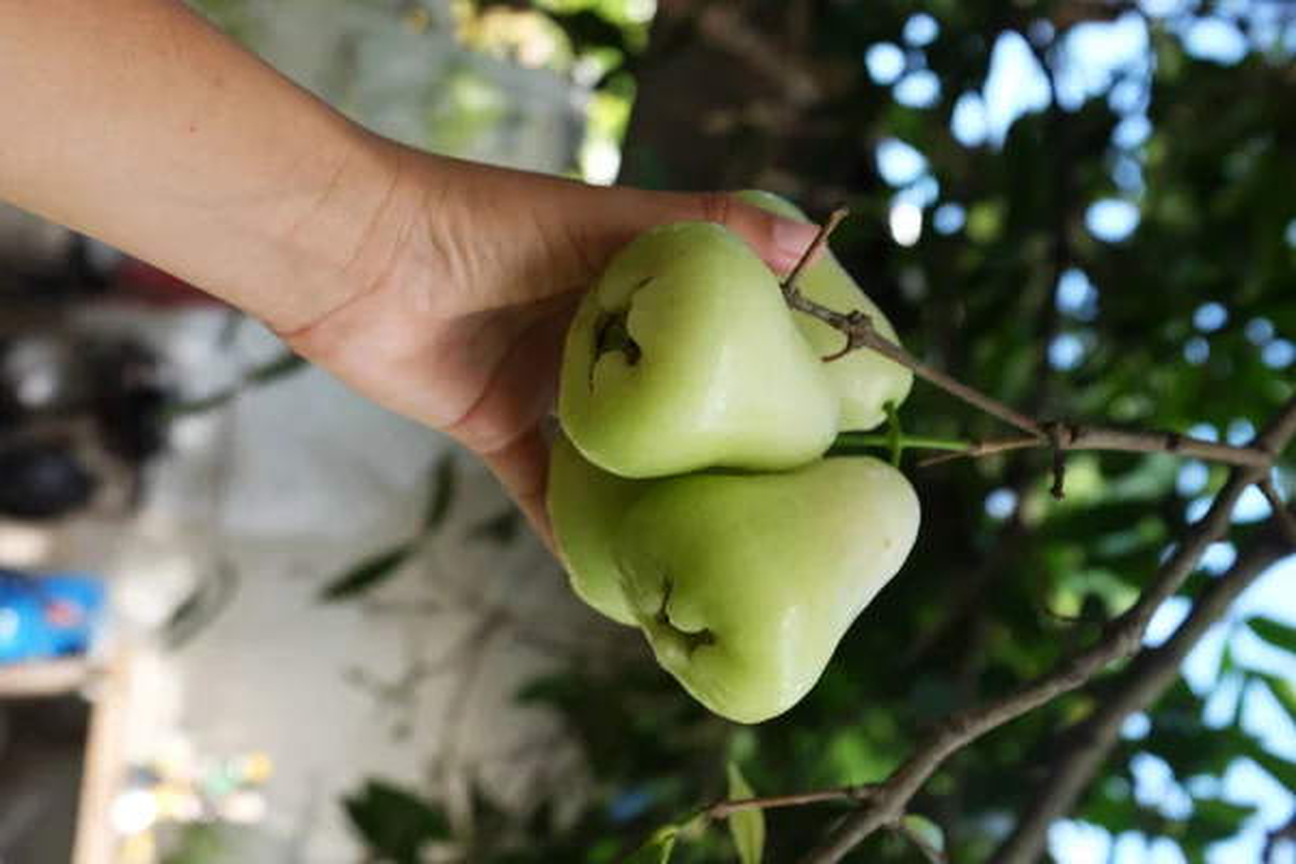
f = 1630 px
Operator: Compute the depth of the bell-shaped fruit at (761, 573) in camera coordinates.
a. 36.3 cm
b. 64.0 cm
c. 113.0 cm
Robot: a
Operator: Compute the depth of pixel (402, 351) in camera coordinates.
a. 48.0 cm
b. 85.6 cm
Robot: a
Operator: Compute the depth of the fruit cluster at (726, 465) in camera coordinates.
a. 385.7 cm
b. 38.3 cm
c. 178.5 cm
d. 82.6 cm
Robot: b
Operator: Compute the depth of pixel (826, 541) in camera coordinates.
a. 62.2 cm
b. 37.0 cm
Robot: b
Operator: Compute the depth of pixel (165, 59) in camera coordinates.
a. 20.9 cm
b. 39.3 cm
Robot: b
